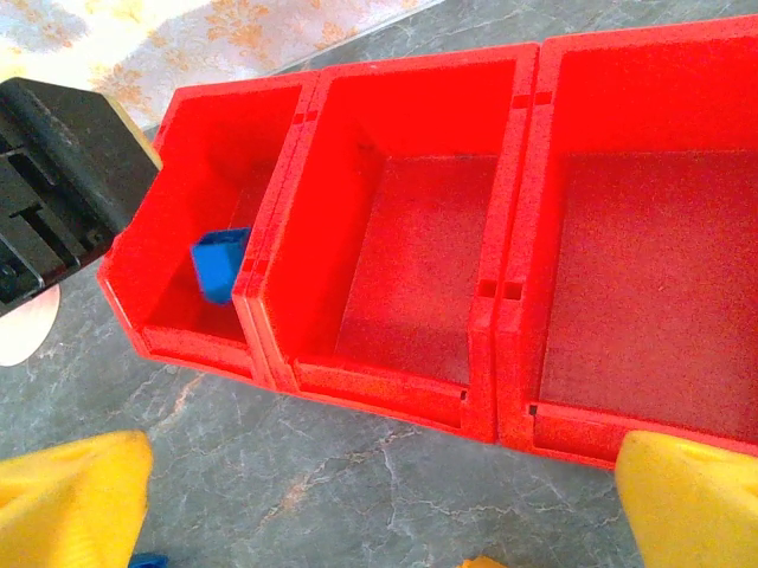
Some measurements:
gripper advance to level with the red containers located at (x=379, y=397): 10.9 cm
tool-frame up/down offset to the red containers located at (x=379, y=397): 7.7 cm down
